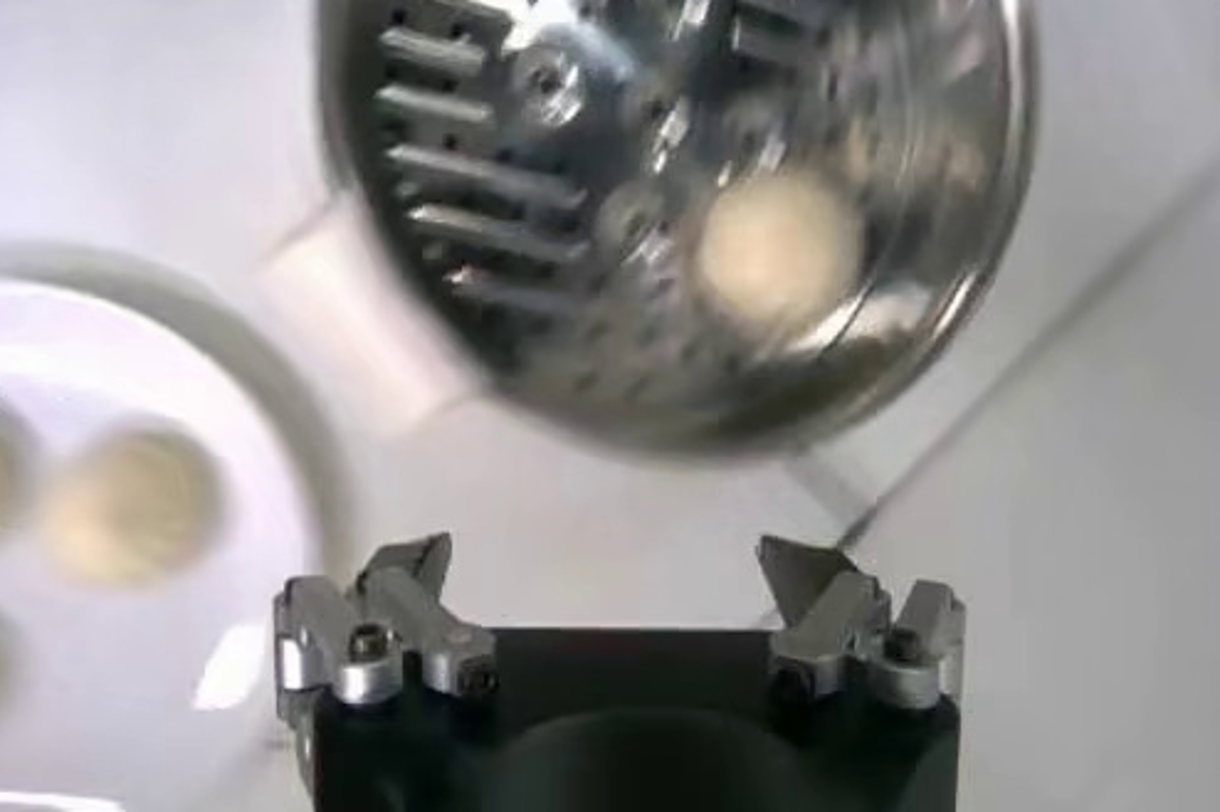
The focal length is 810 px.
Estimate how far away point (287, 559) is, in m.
0.45
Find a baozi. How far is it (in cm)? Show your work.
Position in the image: (771, 252)
Endpoints: (718, 309), (835, 192)
Apparent span = √((835 − 718)² + (309 − 192)²) = 165 px
Actual span ≈ 7.1 cm
Distance from the camera = focal length × actual span / apparent span = 810 × 7.1 / 165 = 34.9 cm
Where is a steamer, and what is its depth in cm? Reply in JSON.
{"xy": [512, 127], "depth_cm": 34.8}
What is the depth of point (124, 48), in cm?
43.5
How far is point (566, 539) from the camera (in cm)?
52.3
